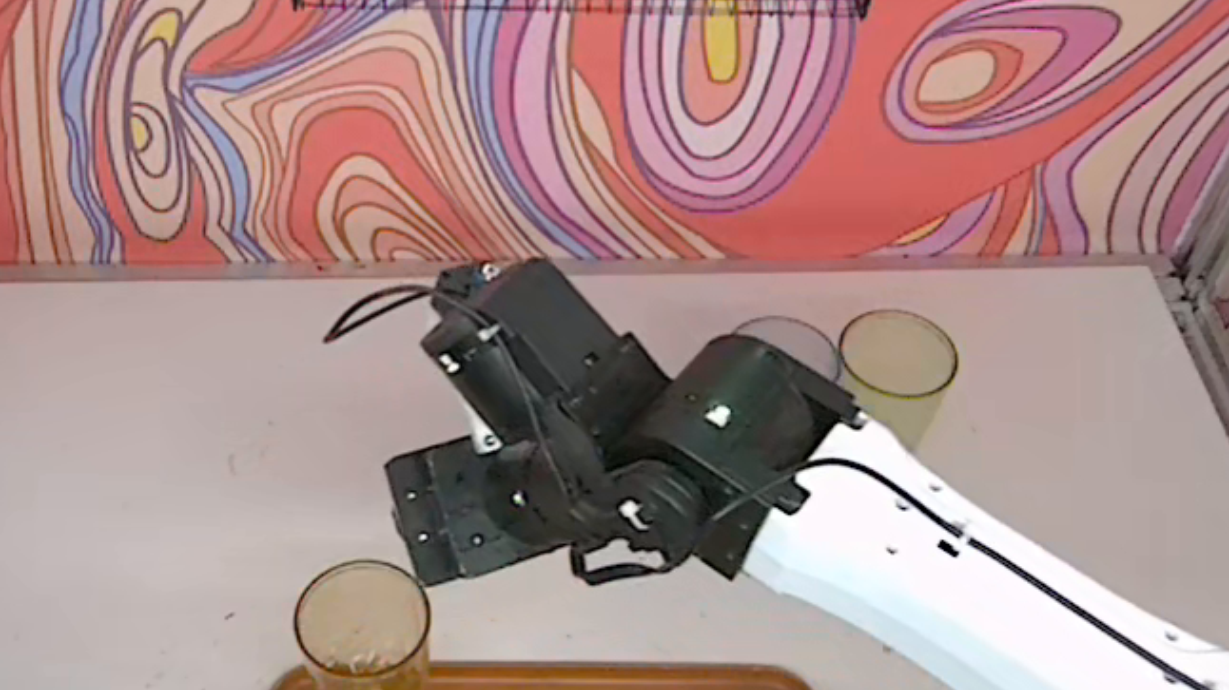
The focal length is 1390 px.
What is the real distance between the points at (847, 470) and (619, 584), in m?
0.150
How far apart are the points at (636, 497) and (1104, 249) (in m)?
0.931
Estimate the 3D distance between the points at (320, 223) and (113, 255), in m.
0.193
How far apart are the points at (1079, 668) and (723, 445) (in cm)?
14.3
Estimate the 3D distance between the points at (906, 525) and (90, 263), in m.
0.928
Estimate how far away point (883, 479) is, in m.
0.491
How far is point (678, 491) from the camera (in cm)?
51.4
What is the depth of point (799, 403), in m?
0.531
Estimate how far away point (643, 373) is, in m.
0.579
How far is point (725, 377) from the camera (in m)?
0.536
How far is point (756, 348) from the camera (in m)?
0.544
